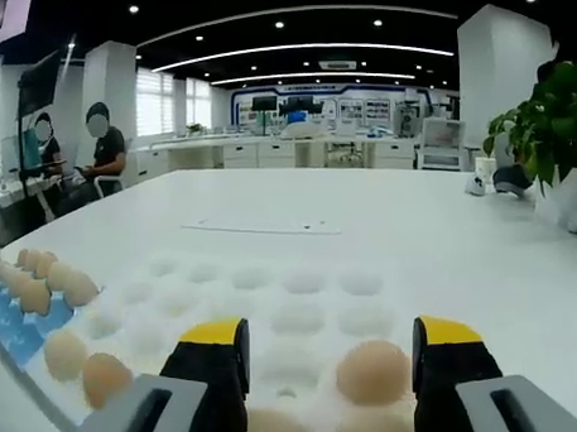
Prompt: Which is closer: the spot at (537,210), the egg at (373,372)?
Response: The egg at (373,372)

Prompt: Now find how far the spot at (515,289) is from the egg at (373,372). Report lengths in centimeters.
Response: Roughly 23.0 centimeters

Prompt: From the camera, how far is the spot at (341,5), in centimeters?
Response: Roughly 297.1 centimeters

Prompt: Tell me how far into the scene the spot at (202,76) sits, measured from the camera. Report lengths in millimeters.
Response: Roughly 5572 millimeters

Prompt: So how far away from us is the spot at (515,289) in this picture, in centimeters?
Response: Roughly 21.3 centimeters

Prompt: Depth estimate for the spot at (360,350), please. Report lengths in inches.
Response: Roughly 5.3 inches

